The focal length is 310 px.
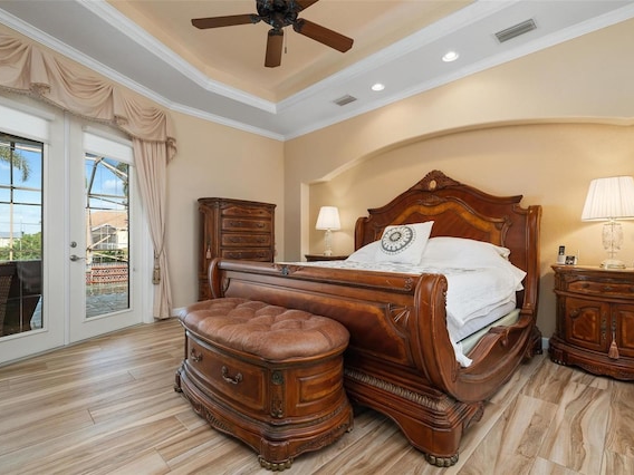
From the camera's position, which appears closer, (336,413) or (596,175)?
(336,413)

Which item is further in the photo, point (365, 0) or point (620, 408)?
point (365, 0)

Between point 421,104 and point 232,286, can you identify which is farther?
point 421,104

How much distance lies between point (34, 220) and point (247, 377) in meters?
2.76

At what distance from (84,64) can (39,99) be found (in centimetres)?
63

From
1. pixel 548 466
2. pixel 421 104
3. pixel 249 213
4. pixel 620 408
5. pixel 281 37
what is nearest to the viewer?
pixel 548 466

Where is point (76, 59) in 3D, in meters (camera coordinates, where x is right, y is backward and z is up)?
(-2.39, -3.06, 1.77)

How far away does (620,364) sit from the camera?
2.32 meters

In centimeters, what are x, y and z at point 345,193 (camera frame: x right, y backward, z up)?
(44, -486, 69)

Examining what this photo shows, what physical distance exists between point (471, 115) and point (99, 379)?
4.16m

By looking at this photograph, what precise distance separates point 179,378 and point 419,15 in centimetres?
382

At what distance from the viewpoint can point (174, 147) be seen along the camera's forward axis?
4.10 meters

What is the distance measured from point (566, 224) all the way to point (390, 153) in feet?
7.12

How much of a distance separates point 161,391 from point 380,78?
369 cm

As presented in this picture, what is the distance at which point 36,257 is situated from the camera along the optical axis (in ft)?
9.44

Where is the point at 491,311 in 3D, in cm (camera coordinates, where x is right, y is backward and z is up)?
(127, -227, -54)

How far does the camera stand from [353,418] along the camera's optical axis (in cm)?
178

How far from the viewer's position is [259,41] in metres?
3.47

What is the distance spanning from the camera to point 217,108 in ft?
14.3

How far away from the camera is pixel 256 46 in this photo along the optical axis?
3.54m

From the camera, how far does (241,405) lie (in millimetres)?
1611

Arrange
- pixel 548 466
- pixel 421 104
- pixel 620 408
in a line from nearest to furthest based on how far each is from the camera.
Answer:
1. pixel 548 466
2. pixel 620 408
3. pixel 421 104

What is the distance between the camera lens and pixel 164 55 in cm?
317
